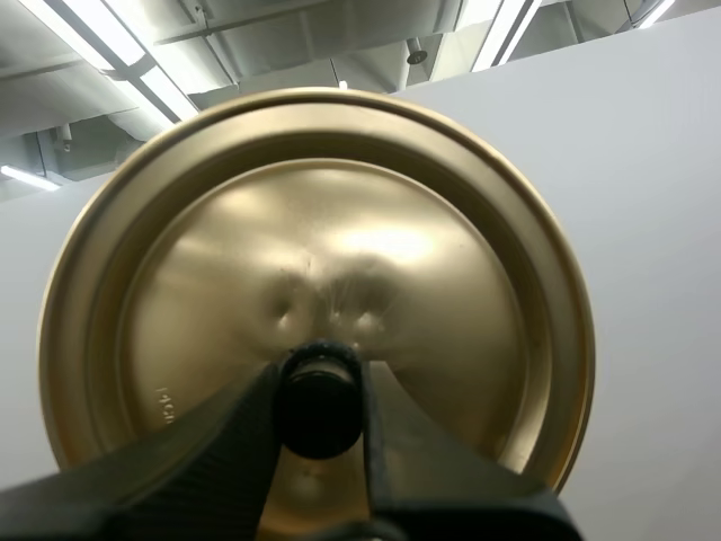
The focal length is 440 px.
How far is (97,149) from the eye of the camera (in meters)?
3.633

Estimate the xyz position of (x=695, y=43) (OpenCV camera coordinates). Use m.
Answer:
(0.376, -0.260, 0.499)

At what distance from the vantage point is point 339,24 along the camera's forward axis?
2.602 metres

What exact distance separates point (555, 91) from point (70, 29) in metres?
2.315

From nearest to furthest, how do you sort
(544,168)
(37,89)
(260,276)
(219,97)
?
(260,276) < (544,168) < (37,89) < (219,97)

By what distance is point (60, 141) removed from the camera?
143.07 inches

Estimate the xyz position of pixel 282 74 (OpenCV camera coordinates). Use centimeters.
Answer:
(-59.9, -135.1, 302.8)

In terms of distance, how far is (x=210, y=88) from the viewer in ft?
9.535

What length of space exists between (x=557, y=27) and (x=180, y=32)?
134.94 inches

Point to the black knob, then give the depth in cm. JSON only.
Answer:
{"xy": [318, 399], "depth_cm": 11.4}

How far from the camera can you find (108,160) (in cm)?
363.2

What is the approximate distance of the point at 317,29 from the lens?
2.606 meters

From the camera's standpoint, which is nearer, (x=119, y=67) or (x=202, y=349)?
(x=202, y=349)

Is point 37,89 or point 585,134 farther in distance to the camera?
point 37,89

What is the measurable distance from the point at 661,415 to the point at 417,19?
2.904 m

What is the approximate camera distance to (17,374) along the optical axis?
46.6 cm

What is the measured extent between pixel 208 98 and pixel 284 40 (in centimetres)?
91.4

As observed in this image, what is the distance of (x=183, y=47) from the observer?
2.438 m
